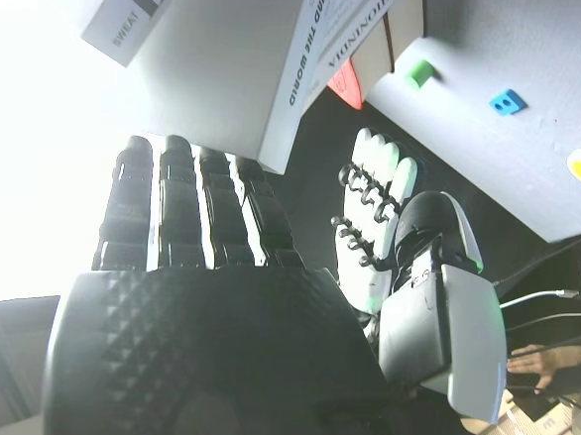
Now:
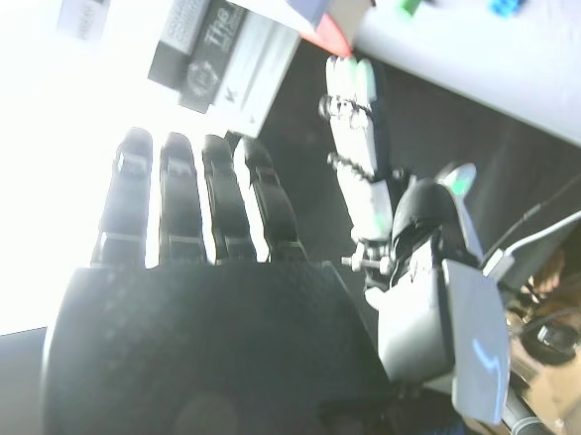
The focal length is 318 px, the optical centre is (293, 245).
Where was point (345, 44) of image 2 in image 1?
[359, 98]
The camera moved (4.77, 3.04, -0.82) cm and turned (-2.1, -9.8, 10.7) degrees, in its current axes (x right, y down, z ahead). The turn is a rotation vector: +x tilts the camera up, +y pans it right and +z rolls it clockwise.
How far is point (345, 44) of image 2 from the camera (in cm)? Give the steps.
Match in image 1: (359, 98)
Lens distortion: too large to triangulate
Depth by eye ≈ 38.0 cm
